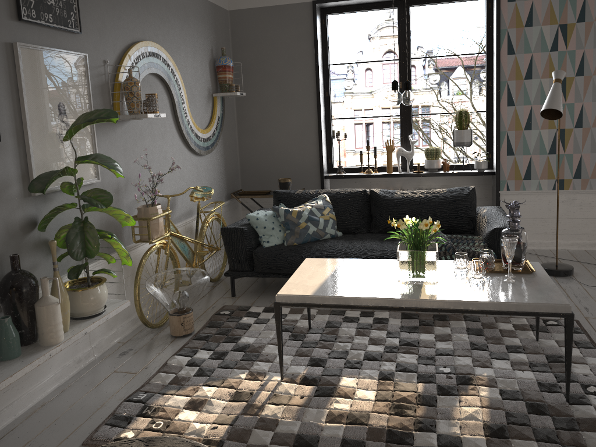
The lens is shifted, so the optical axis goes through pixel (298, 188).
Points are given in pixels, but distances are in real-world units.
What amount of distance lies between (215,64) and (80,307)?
3037 mm

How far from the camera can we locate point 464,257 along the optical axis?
300cm

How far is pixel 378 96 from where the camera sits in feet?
117

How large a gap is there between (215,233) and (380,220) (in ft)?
5.64

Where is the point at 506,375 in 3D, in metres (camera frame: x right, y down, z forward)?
(1.11, 0.99, 2.74)

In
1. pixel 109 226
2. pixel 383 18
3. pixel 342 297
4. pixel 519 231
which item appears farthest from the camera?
pixel 383 18

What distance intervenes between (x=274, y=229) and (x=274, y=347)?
1.23 m

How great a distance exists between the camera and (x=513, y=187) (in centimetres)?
516

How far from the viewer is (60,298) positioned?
8.63ft

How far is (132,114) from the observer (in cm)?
345

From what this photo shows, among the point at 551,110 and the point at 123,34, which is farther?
the point at 551,110

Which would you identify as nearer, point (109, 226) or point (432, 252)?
point (432, 252)

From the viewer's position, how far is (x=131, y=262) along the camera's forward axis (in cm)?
295

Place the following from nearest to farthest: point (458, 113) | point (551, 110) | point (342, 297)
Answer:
point (342, 297) → point (551, 110) → point (458, 113)

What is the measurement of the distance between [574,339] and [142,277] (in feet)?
9.61

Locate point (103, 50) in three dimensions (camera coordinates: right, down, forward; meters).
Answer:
(-1.29, -0.91, 3.41)

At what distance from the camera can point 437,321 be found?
349cm

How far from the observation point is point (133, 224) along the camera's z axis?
3.09 meters

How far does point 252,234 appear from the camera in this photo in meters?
4.25

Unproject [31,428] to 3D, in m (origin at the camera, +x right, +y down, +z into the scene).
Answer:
(-1.30, 1.17, 2.52)

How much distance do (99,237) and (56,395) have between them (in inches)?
34.9

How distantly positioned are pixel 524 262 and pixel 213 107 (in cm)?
331

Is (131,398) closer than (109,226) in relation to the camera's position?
Yes
